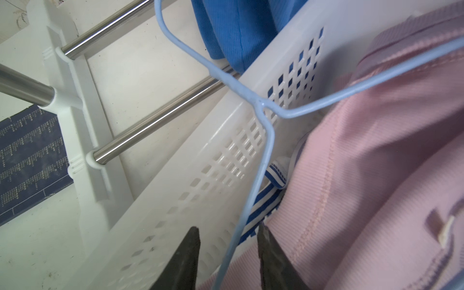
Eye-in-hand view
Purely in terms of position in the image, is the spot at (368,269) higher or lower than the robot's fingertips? Lower
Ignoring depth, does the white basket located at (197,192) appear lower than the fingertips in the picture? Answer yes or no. No
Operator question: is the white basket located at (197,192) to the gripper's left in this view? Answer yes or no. Yes
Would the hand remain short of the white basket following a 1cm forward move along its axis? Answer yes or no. Yes
